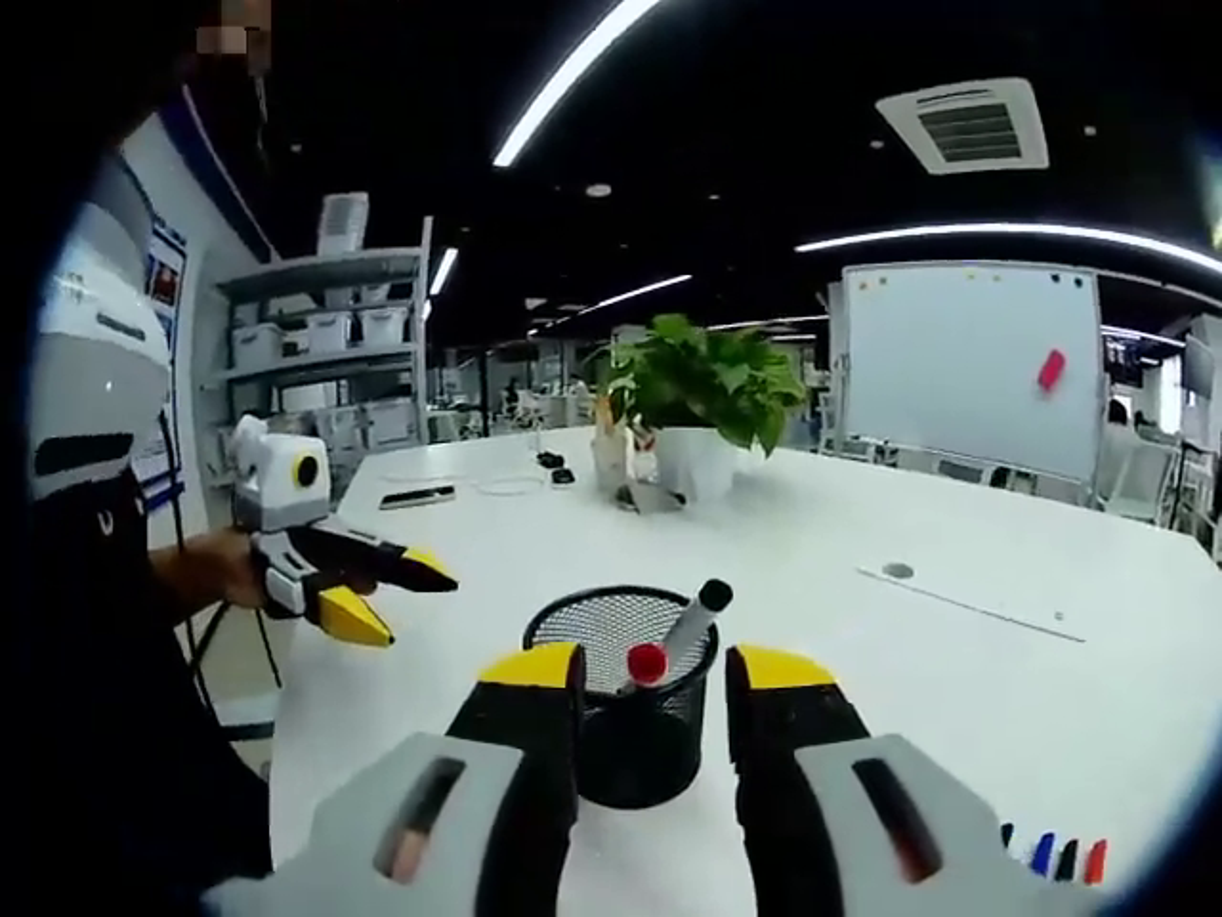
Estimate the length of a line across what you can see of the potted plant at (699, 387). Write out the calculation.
Actual span ≈ 27.1 cm
Edges: (651, 323), (744, 447)
Span in pixels = sqrt((744 - 651)^2 + (447 - 323)^2) = 155 px
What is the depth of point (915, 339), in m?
1.03
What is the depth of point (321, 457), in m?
0.23
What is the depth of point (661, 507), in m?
0.69
